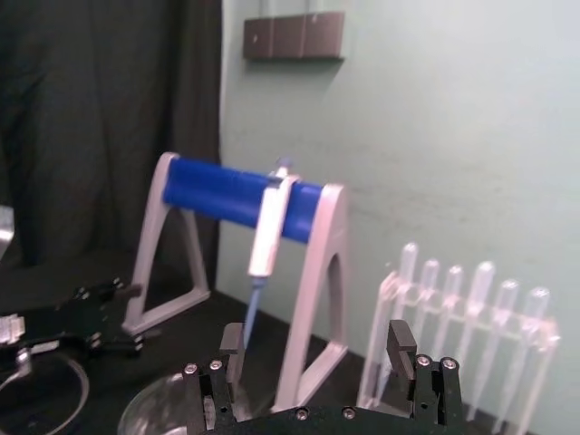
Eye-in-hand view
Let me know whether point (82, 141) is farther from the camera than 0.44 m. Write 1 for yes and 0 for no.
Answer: 1
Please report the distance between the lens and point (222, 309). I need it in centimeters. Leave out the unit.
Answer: 64.8
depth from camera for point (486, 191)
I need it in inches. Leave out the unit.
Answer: 26.6
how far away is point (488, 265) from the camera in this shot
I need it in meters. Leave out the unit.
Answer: 0.331
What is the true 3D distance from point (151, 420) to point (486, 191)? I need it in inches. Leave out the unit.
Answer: 25.9
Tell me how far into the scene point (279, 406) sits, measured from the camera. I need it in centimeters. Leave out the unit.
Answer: 42.2
